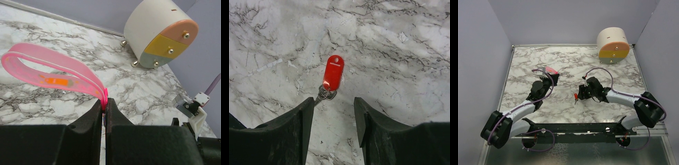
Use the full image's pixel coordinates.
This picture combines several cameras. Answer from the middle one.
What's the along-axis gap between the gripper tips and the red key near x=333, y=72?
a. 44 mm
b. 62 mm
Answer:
a
